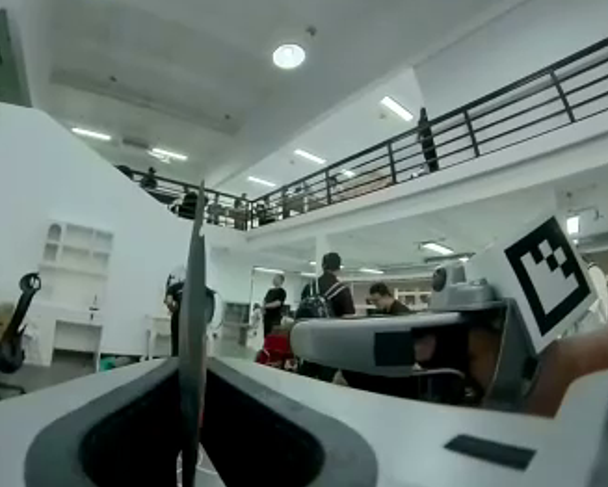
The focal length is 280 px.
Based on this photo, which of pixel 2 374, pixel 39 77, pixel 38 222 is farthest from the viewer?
pixel 39 77

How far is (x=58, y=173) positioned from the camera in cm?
346.2

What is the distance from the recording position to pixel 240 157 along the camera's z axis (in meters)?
10.010

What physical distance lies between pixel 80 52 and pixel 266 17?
4796 mm

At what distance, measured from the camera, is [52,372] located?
2.619m

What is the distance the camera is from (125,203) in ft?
14.416

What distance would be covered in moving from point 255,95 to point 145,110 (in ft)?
11.803

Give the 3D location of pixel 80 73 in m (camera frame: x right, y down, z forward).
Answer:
(-5.748, -4.843, 5.243)

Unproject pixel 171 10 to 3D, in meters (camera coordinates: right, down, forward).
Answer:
(-2.355, -5.019, 4.390)

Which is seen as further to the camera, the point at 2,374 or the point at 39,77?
the point at 39,77

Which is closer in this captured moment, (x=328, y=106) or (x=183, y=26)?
(x=183, y=26)

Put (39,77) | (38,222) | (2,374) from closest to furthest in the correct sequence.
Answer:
(2,374) → (38,222) → (39,77)

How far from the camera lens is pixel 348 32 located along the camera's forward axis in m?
5.660

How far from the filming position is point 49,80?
4.998 metres

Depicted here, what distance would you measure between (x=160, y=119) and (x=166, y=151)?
1857 millimetres

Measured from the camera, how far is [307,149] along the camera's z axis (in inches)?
402.71

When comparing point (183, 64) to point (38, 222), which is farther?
point (183, 64)

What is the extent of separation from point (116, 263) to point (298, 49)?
17.474ft

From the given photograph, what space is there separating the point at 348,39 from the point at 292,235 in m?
4.833

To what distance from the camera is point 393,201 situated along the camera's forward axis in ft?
17.595

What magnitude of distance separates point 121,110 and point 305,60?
19.448ft

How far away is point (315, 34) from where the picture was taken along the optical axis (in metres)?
5.666

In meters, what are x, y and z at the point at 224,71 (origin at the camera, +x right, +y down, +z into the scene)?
(-1.809, -4.552, 6.479)
